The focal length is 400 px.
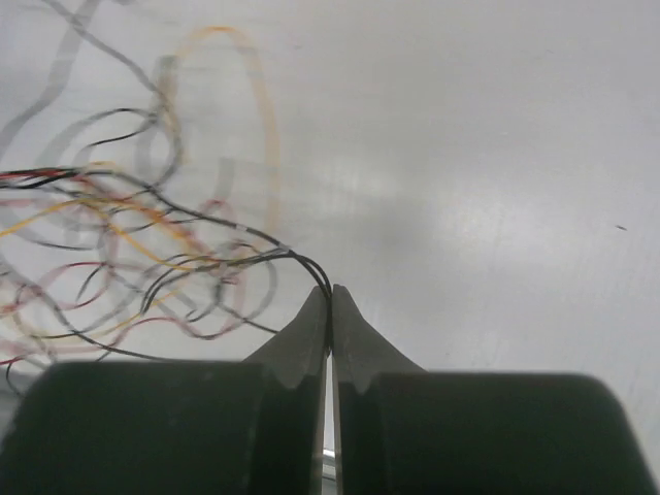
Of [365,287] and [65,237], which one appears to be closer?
[365,287]

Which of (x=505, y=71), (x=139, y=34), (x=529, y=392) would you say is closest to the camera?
(x=529, y=392)

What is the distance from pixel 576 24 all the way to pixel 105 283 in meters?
0.349

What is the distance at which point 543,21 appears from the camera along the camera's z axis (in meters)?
0.228

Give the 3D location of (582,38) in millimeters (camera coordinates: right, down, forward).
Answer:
(140, -119, 227)

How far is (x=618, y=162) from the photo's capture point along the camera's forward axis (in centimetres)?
23.2

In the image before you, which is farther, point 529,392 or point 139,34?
point 139,34

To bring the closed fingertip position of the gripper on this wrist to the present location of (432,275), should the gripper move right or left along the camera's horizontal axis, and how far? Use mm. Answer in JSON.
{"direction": "right", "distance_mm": 64}

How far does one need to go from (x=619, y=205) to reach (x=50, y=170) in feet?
1.252

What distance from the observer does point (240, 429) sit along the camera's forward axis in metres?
0.030

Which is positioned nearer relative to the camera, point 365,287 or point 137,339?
point 365,287

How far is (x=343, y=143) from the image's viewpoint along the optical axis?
25.5 centimetres

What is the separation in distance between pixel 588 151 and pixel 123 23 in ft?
1.012

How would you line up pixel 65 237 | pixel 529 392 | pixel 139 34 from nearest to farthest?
pixel 529 392, pixel 139 34, pixel 65 237

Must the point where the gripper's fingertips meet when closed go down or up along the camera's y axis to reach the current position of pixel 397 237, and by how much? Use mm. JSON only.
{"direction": "up", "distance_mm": 25}

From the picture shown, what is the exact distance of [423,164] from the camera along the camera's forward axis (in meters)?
0.248

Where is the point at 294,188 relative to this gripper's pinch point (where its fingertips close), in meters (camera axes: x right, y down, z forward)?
(-0.025, -0.058, 0.114)

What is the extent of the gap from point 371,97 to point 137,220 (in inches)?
7.19

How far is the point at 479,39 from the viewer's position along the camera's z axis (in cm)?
23.5

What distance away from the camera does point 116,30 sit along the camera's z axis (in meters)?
0.269

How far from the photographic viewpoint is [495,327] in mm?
254

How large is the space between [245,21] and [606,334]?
0.982ft

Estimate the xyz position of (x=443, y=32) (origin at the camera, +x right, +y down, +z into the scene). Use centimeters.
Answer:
(6.5, -12.9, 23.7)

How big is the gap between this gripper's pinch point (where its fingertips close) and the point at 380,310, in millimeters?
121

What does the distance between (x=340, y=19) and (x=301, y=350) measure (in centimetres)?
22.8

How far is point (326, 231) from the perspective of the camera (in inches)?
10.36

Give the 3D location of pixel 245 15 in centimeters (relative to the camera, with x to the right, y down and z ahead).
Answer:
(-5.7, -14.9, 25.4)
